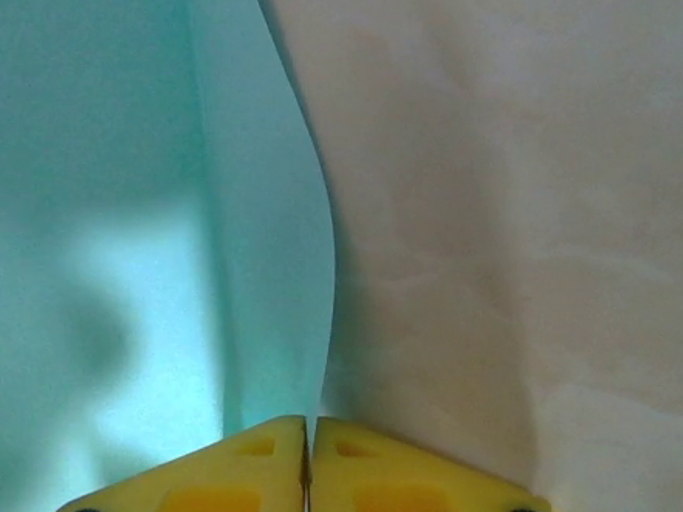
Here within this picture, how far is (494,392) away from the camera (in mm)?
70

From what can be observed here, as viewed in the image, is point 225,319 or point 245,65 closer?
point 245,65

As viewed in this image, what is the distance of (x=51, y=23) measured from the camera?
93mm

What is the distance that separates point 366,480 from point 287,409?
0.028 metres

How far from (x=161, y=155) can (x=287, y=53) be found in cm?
3.1

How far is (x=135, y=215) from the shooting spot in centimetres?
10.2

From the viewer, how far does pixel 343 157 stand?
0.076 meters

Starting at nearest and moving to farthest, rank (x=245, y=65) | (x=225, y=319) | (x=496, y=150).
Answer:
1. (x=496, y=150)
2. (x=245, y=65)
3. (x=225, y=319)

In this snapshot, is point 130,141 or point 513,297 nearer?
point 513,297

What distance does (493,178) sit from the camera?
0.200 feet

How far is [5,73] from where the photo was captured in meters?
0.097

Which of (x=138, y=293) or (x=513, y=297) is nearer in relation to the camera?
(x=513, y=297)

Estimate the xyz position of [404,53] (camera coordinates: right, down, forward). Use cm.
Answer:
(0.7, -2.2, 6.4)

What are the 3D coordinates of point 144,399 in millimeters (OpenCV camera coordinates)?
(-37, 27, 114)

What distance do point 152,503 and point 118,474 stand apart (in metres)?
0.060

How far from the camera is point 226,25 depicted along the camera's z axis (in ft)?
0.267

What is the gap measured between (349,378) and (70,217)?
0.186ft

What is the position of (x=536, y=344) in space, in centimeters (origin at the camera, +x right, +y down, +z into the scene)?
(2.0, 0.9, 6.4)

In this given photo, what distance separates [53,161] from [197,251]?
0.030 m

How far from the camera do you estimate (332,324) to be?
87 millimetres

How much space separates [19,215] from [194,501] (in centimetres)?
6.5

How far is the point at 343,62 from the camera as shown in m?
0.071

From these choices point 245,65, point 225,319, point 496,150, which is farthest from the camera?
point 225,319
